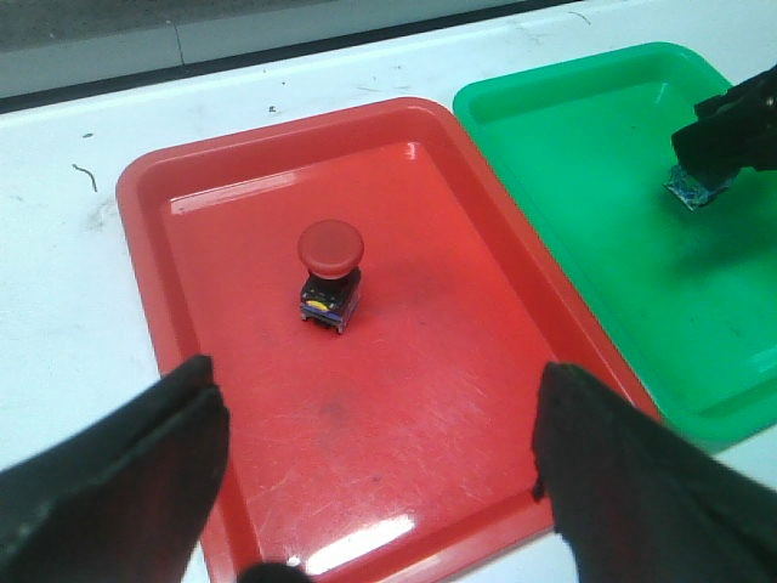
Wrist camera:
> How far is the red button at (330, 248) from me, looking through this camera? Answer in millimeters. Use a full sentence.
Along the camera's viewing axis, the red button at (330, 248) is 338 millimeters out.
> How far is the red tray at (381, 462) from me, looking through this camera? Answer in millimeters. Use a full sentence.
Along the camera's viewing axis, the red tray at (381, 462) is 345 millimeters out.
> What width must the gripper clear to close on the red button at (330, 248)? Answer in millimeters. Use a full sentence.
The red button at (330, 248) has a width of 36 millimeters.
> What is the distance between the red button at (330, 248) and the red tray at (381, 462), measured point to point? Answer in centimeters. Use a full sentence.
Taking depth into account, the red button at (330, 248) and the red tray at (381, 462) are 12.7 centimeters apart.
